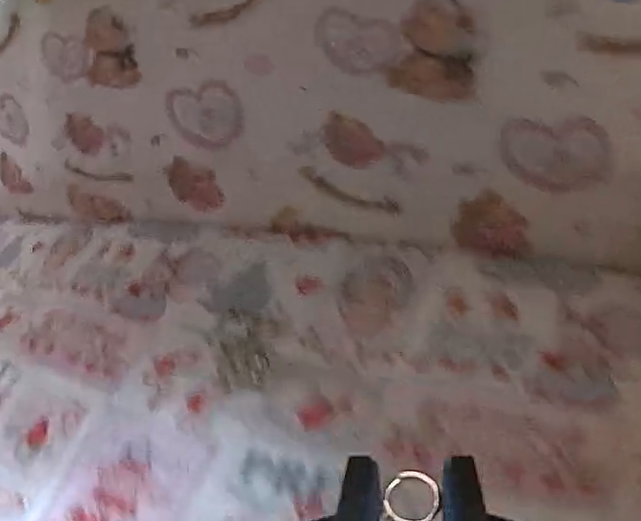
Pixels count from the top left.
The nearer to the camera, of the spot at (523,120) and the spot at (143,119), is the spot at (523,120).
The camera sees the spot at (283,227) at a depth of 256mm.
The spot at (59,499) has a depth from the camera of 179mm.
